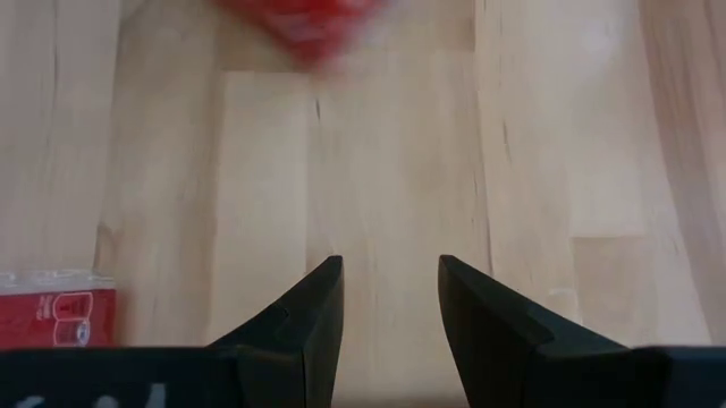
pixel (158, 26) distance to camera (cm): 18
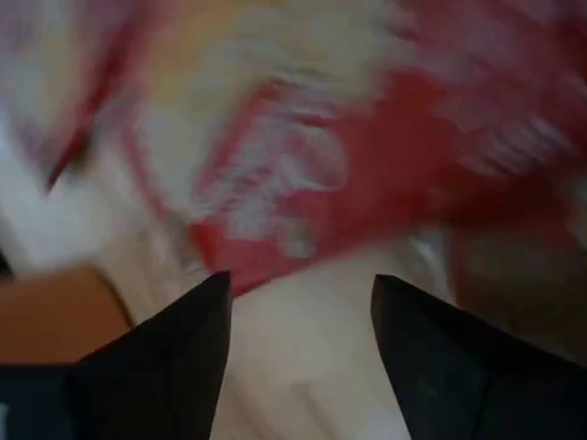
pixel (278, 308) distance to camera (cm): 16
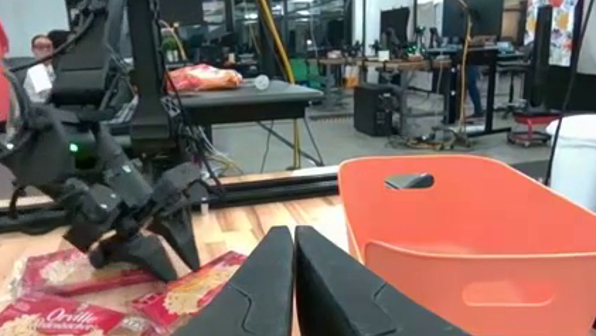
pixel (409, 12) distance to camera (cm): 498
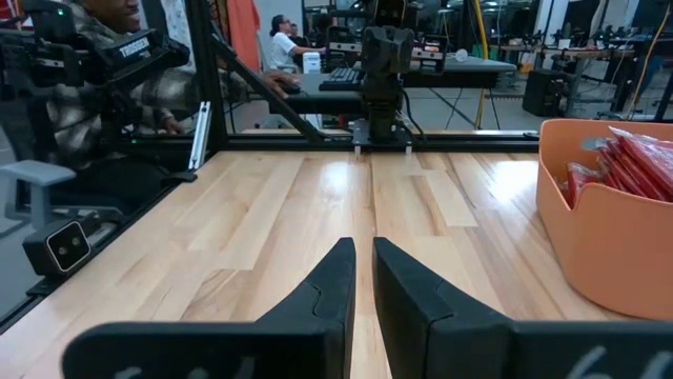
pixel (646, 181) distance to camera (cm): 34
